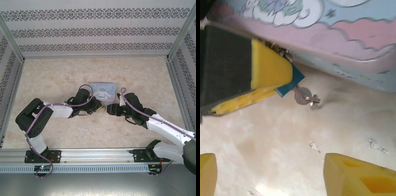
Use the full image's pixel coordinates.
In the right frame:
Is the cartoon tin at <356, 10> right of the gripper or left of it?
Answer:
Right for the cartoon tin at <356, 10>.
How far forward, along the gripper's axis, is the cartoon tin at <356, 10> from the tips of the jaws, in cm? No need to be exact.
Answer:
About 5 centimetres.
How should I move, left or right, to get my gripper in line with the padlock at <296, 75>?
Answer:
Right, that's it.
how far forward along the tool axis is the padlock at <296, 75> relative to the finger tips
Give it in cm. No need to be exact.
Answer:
Around 8 centimetres forward.
